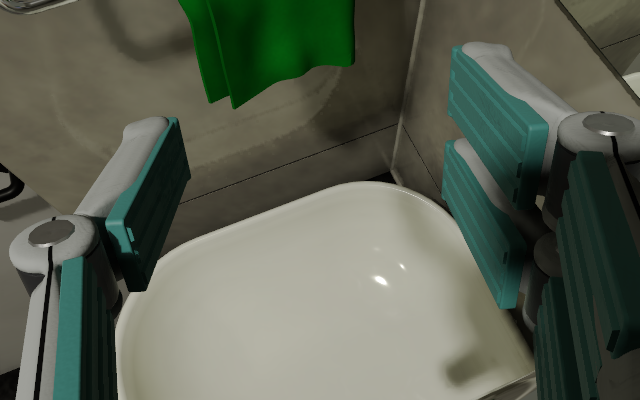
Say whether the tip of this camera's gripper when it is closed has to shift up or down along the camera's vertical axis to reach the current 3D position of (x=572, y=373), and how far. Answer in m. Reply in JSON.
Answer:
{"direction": "down", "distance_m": 0.035}

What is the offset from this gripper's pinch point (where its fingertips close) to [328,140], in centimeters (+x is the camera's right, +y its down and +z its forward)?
(1.0, -5.6, 44.8)

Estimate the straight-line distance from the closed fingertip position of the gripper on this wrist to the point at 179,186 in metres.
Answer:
0.04

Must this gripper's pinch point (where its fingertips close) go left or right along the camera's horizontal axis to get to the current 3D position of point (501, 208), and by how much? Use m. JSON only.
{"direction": "right", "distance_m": 0.040}

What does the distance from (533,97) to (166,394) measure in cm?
50.8

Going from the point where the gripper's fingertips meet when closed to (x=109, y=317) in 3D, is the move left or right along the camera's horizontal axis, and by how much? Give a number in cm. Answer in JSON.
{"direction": "left", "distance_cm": 3.7}

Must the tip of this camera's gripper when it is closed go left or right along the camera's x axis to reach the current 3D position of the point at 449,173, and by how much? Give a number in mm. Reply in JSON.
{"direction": "right", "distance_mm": 36}

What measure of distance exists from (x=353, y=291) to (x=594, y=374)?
540 mm

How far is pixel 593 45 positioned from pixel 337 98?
0.891ft

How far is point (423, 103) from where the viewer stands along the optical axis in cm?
52.2

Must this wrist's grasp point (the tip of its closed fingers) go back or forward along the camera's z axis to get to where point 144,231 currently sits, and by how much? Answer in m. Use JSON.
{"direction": "back", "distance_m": 0.022}

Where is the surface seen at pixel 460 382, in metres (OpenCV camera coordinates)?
(0.143, 0.186, 0.539)

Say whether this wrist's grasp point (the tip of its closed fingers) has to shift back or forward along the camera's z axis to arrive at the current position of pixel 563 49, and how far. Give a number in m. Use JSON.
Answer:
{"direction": "forward", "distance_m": 0.168}

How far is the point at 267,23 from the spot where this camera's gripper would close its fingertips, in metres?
0.19

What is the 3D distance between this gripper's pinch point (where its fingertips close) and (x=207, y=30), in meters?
0.17

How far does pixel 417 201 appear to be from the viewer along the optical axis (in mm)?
538

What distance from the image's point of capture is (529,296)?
108 millimetres

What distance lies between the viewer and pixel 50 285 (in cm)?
8.4

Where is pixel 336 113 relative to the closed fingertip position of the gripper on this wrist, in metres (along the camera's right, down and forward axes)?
(0.017, -0.079, 0.408)

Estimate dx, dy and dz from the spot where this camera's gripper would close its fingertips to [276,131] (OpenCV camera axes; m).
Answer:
(-0.042, -0.059, 0.394)
